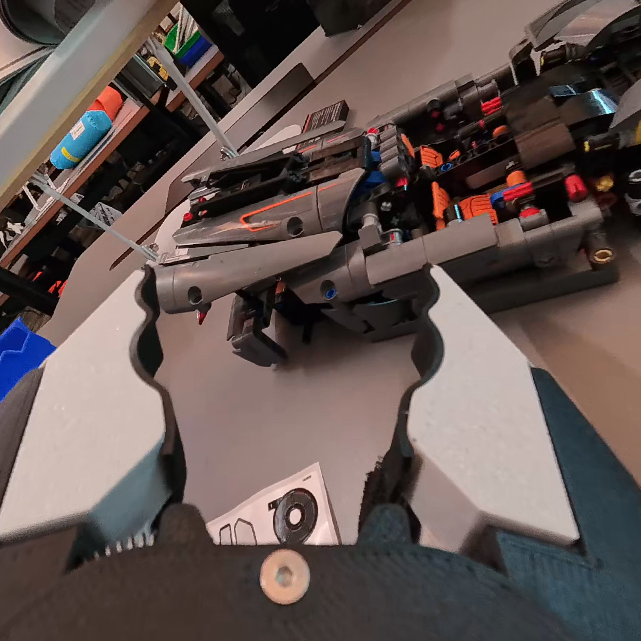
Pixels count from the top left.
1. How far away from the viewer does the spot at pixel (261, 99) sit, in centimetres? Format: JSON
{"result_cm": 52}
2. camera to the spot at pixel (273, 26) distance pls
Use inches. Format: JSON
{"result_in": 32}
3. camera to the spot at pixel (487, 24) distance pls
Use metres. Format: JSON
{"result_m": 0.29}
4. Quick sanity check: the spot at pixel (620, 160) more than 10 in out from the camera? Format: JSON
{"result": false}
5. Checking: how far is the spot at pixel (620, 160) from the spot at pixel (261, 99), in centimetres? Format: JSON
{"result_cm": 48}
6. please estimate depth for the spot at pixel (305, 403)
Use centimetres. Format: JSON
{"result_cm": 21}
